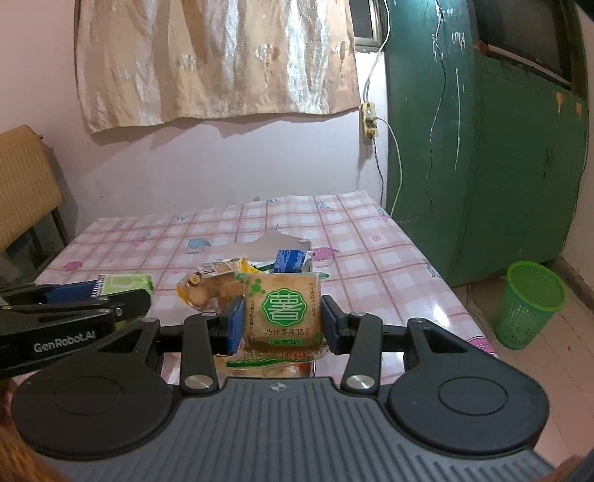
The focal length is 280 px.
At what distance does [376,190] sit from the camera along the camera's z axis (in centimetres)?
126.9

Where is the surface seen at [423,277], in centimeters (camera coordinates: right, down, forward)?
(22.5, 6.9, 40.0)

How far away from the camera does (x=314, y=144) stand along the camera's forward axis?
3.768ft

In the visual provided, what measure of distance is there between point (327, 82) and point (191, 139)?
62.9cm

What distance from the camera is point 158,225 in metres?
0.673

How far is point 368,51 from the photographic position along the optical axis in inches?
37.65

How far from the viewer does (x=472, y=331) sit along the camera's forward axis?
287mm

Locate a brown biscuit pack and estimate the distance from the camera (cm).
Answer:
[282, 313], 11.7 cm

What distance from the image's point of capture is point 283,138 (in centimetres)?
112.4

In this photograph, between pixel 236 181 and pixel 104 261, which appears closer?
pixel 104 261

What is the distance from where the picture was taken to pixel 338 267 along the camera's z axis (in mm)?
461

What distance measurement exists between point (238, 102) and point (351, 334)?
1.096 metres

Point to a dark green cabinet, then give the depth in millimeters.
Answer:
(483, 148), 572 millimeters

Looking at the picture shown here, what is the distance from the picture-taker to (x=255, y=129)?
109.5 cm

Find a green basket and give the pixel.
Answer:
(531,304)

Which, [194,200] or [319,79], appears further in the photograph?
[194,200]

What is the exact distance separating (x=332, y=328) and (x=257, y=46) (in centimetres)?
112.9

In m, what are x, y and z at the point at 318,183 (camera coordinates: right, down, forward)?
(0.153, -0.235, 1.234)

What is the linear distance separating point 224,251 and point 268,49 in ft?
2.850

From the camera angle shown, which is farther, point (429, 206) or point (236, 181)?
point (236, 181)
